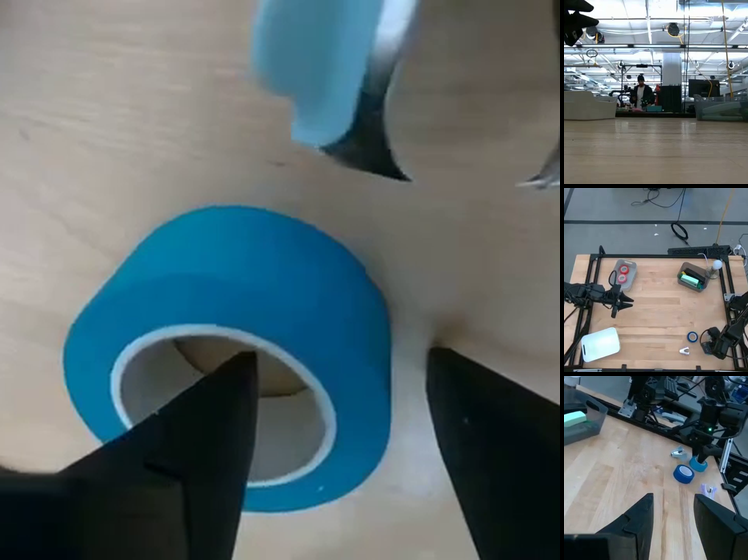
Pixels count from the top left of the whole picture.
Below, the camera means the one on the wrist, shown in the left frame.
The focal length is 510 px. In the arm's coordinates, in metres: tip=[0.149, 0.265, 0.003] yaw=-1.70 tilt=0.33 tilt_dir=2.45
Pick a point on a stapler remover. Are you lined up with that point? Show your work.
Stapler remover: at (315, 70)
Spot straight below the gripper: (341, 369)
Offset right in the image ~ -0.005 m
Offset up in the image ~ 0.065 m
Image right, in the arm's axes = (cos(yaw), sin(yaw)) = (cos(-1.70), sin(-1.70)) = (-0.129, -0.992)
Image up, in the arm's axes = (-sin(yaw), cos(yaw)) = (0.992, -0.129)
Move = offset right * image right + offset up * image up = -0.005 * (-0.129, -0.992) + 0.065 * (0.992, -0.129) = (0.065, -0.003) m
Goal = tip + move = (0.149, 0.265) + (0.065, -0.003) = (0.214, 0.262) m
Distance to move = sqrt(0.065**2 + (-0.003)**2) = 0.065 m
Lined up (within 0.02 m)? 0.065 >= 0.02, so no
